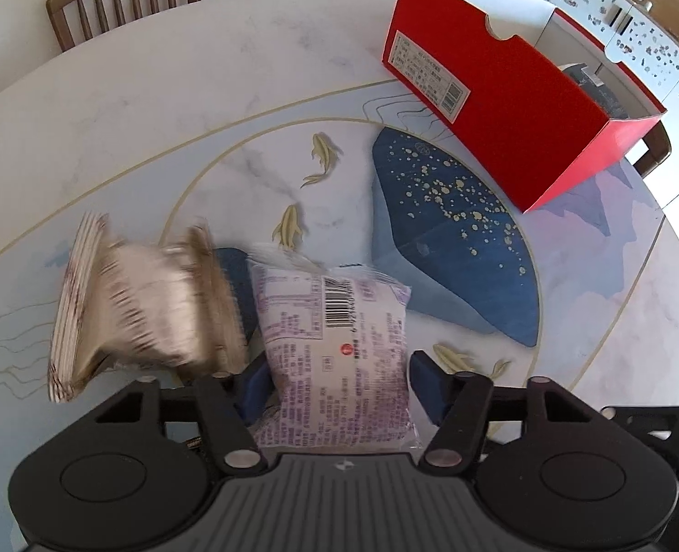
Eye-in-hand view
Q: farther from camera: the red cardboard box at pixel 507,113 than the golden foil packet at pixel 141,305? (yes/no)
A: Yes.
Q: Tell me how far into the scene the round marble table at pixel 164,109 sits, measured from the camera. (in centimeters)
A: 23 cm.
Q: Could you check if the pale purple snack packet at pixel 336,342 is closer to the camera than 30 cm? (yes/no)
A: Yes.
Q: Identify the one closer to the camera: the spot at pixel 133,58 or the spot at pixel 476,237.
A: The spot at pixel 476,237.
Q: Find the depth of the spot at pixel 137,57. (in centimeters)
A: 26 cm.
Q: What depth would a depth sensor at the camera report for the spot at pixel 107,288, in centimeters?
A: 13 cm.
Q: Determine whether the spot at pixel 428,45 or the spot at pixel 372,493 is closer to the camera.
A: The spot at pixel 372,493.
